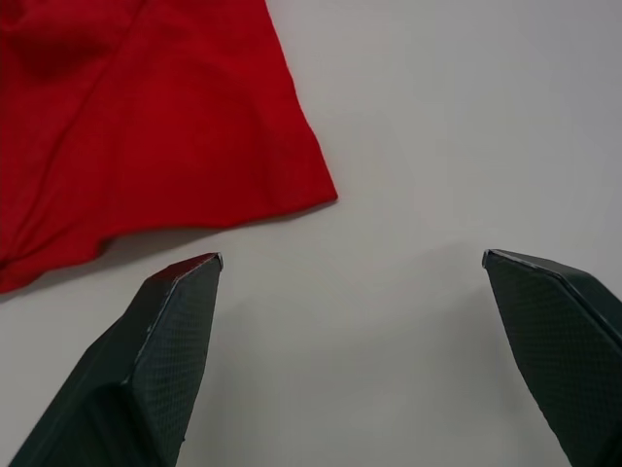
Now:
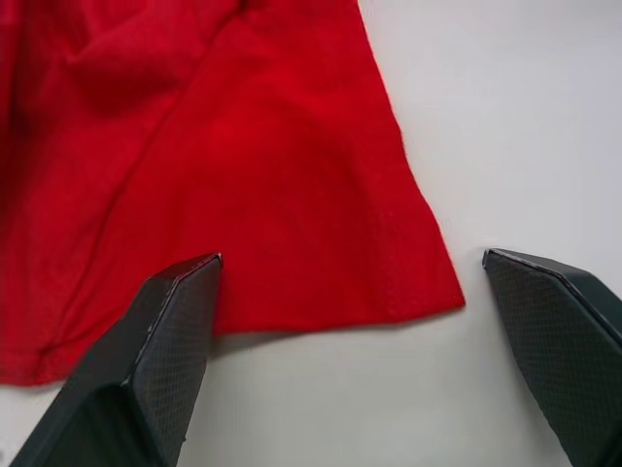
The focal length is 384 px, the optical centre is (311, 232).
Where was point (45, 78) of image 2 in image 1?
out of view
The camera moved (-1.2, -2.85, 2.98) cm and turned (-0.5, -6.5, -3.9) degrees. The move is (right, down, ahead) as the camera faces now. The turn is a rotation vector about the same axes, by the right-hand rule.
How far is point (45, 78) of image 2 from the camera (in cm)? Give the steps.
Match in image 1: out of view, so can't triangulate
Depth ~ 12.3 cm
